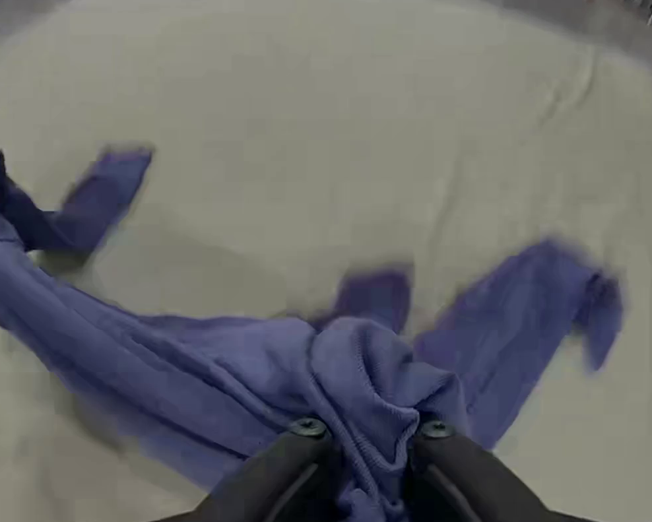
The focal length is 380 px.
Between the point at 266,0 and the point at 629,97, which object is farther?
the point at 266,0

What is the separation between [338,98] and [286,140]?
0.374 ft

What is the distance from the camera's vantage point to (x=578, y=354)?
0.921ft

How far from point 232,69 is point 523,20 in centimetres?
75.6

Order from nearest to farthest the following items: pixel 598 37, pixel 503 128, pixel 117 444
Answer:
pixel 117 444, pixel 503 128, pixel 598 37

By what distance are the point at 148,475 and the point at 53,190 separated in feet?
1.167

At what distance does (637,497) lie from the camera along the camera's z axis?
20.3cm

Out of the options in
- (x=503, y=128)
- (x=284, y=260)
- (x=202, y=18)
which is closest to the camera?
(x=284, y=260)

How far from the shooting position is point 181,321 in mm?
306

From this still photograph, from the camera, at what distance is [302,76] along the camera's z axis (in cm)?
51.3

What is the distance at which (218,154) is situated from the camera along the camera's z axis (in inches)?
16.39

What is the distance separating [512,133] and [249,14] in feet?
1.908

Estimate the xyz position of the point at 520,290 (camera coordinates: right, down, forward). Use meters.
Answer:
(0.174, 0.028, 0.306)

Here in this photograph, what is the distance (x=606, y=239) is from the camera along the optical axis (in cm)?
35.1

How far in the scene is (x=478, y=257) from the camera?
339mm

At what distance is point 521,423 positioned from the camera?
253 mm

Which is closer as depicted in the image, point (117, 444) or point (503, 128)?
point (117, 444)

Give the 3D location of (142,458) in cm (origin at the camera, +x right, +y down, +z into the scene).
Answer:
(-14.4, 15.0, 24.3)

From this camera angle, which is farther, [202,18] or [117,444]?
[202,18]

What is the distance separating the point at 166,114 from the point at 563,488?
0.605 metres

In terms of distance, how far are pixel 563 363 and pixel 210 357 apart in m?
0.293

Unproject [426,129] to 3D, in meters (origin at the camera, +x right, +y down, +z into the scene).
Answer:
(0.126, -0.168, 0.446)

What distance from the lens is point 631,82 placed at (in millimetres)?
607
